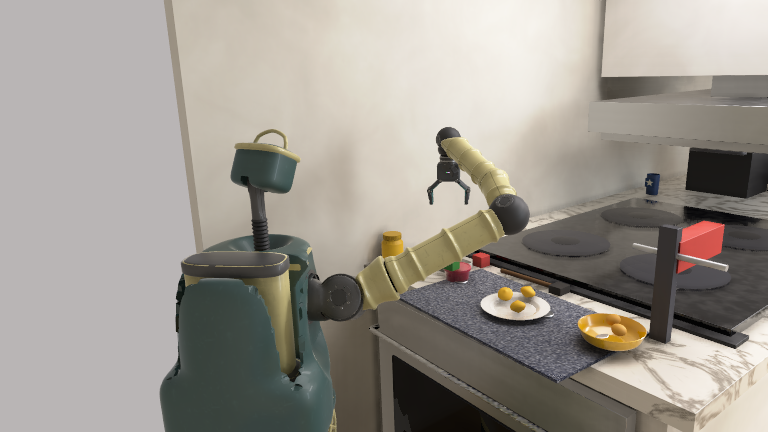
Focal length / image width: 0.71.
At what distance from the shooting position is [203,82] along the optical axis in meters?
1.764

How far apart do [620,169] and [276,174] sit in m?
2.556

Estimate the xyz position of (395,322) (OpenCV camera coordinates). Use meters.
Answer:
(0.046, 0.423, 2.187)

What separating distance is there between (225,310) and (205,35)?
37.27 inches

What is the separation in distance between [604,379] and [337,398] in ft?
4.074

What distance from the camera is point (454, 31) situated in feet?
7.705

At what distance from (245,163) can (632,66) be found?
2.205 meters

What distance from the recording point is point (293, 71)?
194.2cm

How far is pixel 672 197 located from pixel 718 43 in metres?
1.013

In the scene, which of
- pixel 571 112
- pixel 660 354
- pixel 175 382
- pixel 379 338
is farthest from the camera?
pixel 571 112

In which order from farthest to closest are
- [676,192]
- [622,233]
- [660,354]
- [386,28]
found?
[676,192] > [622,233] > [386,28] > [660,354]

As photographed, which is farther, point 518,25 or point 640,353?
point 518,25

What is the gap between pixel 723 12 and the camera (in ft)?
7.979

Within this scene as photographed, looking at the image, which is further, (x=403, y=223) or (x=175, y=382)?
(x=403, y=223)

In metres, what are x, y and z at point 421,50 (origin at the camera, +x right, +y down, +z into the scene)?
(0.154, -0.680, 2.262)

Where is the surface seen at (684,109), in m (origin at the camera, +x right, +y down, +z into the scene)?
(1.230, -0.436, 2.255)

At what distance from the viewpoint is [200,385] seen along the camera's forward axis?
4.272ft

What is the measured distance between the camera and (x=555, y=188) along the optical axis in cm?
297.9

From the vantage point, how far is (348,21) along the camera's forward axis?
203.5cm

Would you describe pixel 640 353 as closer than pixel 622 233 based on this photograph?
Yes

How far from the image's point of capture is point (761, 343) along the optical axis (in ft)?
5.080

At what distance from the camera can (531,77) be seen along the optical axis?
2696mm

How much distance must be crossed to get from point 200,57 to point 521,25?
1.539 meters
